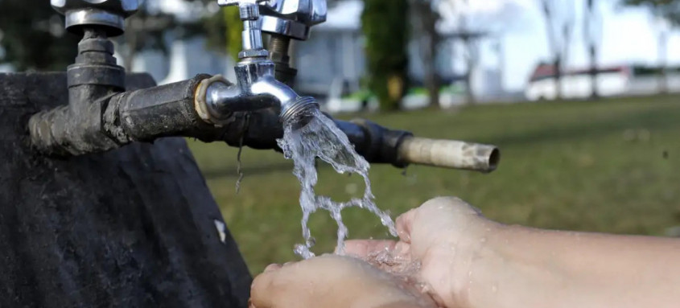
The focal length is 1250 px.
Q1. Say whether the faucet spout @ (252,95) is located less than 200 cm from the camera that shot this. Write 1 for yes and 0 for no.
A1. 1

